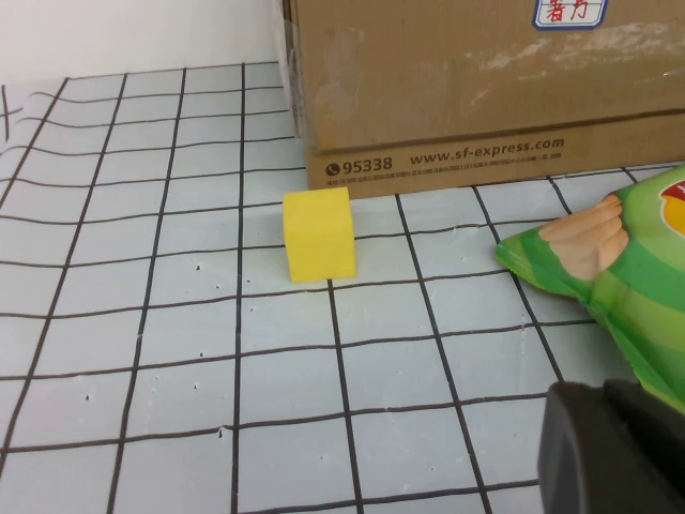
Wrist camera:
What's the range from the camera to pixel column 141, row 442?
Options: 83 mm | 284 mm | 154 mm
284 mm
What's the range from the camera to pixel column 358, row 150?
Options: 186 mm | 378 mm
378 mm
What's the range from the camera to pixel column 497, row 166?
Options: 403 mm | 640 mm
403 mm
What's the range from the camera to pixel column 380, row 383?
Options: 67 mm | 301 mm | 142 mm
301 mm
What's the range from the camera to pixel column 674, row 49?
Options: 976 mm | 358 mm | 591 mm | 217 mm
358 mm
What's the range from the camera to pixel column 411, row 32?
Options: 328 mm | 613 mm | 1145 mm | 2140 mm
328 mm
